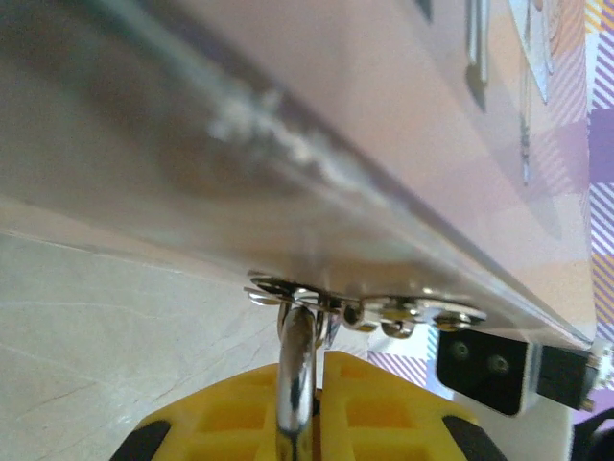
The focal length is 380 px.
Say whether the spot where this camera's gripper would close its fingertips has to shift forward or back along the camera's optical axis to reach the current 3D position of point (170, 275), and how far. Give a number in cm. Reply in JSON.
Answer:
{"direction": "forward", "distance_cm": 6.5}

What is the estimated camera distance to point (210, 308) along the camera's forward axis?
0.607 ft

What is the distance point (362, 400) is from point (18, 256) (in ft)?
0.323

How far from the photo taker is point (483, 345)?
0.536 feet

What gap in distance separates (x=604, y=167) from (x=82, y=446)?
1.854ft

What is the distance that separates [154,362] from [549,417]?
16.4 cm

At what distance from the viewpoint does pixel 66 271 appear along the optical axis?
0.116 m

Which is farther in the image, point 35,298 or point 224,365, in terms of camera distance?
point 224,365

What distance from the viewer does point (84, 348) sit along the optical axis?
0.403ft

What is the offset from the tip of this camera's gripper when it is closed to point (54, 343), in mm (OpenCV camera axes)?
(-76, -1, 21)

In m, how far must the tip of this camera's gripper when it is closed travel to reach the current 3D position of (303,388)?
0.038

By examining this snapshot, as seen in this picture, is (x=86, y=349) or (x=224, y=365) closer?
(x=86, y=349)

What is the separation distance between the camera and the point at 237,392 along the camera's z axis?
0.072 meters

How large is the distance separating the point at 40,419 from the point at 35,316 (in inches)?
1.24

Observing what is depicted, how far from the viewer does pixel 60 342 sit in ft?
0.379

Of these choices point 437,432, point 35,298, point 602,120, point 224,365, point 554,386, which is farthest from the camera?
point 602,120

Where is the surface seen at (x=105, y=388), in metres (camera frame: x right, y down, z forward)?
(-0.069, 0.055, 0.131)

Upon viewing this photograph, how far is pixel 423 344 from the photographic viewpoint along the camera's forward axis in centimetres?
56.6

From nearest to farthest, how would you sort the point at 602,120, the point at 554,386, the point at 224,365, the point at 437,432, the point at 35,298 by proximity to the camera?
the point at 437,432, the point at 35,298, the point at 554,386, the point at 224,365, the point at 602,120

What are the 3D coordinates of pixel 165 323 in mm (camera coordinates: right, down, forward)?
(-57, 38, 157)

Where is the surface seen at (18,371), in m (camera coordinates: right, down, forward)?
(-0.079, 0.039, 0.105)

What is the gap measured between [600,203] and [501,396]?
1.387 feet

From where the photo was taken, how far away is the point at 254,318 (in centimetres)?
22.5

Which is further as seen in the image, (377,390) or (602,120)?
(602,120)

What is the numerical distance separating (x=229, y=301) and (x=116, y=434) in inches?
3.13

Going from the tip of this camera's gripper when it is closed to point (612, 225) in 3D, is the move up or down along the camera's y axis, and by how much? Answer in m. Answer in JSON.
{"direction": "up", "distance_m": 0.043}

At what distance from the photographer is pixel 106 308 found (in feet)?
0.426
